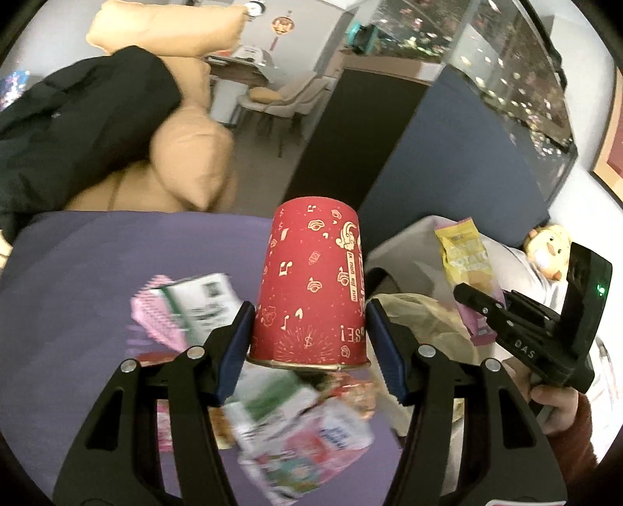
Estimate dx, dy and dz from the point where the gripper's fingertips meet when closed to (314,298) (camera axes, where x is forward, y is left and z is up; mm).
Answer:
(-36, -3, 15)

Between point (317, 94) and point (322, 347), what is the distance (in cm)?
270.4

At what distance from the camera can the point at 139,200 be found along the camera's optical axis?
36.5cm

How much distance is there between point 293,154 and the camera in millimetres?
2372

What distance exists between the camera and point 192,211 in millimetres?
390

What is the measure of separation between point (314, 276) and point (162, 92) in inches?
24.52

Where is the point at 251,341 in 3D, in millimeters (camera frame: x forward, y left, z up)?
(99, 25, -41)

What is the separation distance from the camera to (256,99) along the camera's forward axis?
1706 mm

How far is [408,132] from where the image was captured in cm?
33.7

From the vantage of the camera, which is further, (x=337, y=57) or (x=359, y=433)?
(x=337, y=57)

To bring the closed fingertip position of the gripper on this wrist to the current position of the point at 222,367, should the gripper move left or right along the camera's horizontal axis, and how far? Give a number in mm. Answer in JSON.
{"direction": "left", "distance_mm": 28}

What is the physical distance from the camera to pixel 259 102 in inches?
68.65

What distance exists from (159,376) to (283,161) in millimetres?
2266

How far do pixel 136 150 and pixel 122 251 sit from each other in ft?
1.032

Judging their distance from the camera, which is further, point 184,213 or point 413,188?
point 413,188

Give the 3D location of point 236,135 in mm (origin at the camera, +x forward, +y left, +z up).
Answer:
(2270, 767, 1211)

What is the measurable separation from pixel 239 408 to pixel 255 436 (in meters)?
0.029

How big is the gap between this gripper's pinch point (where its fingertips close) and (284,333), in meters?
0.042

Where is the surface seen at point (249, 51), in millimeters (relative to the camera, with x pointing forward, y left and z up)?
(1943, 668, 2221)

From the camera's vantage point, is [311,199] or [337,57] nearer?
[311,199]

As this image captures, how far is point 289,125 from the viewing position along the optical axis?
271.2 centimetres

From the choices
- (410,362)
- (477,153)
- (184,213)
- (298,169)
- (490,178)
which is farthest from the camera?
(298,169)

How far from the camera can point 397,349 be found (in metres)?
0.075

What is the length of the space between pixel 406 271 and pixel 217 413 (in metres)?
0.471

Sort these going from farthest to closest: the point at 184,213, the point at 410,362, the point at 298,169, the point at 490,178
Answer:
the point at 298,169 → the point at 490,178 → the point at 184,213 → the point at 410,362

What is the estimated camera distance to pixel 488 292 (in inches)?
6.98

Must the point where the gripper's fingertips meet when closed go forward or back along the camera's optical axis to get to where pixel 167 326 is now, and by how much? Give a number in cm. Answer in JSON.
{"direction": "forward", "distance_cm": 5.3}
